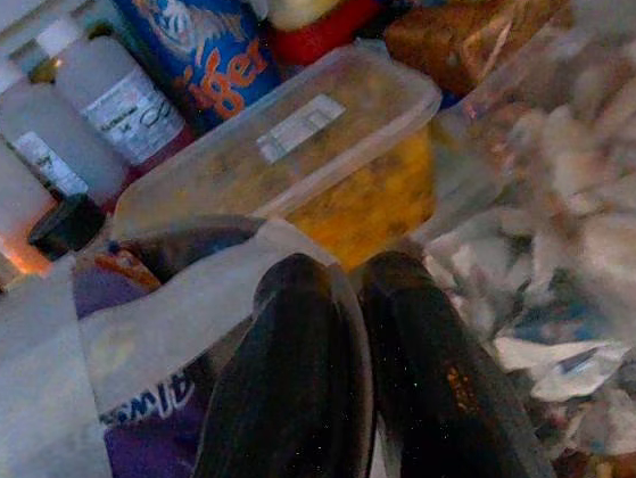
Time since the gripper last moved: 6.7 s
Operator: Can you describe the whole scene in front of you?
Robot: I see a cluttered, dimly lit pile of items, with a clear lidded plastic container of something yellow near the middle. Behind it are a blue can with orange lettering and some pale bottles with white labels, and crumpled, pale material fills the right side. My two dark gripper fingers reach in from the bottom, next to some white and purple packaging.
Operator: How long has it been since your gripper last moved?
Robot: It has been 6.7 seconds since my gripper last moved.
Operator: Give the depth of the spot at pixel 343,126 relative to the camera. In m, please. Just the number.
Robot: 0.199
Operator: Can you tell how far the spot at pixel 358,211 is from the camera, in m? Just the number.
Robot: 0.197
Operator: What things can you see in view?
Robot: I can see a clear lidded container with yellow contents, a blue can, pale labelled bottles, a black cap, white and purple packaging, and crumpled pale material.
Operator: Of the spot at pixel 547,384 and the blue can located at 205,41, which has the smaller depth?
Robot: spot at pixel 547,384
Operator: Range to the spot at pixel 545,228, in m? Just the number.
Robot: 0.151
